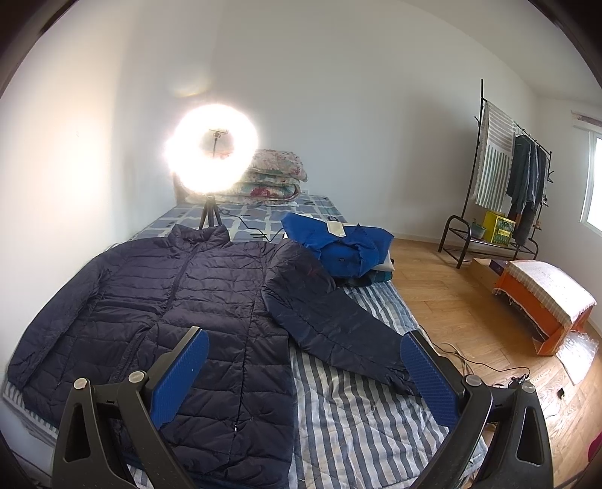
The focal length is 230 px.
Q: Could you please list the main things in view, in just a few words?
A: Jacket, blue garment, bed, ring light, folded bedding, clothes rack, boxes, window, gripper arms.
Q: Give me the depth of the clothes rack at column 468, row 234.
A: 1.50 m
Q: Depth of the crumpled blue garment at column 338, row 245 from the viewer?
A: 0.63 m
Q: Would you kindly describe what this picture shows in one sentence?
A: A dark quilted jacket is spread out on a bed with striped and checked covers in a white-walled room, with two gripper arms in the foreground and hanging clothes in the background.
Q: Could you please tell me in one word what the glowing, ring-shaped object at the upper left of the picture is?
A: Light
Q: Which object, point column 230, row 409 or point column 374, row 93, has more distance to the camera?
A: Point column 374, row 93
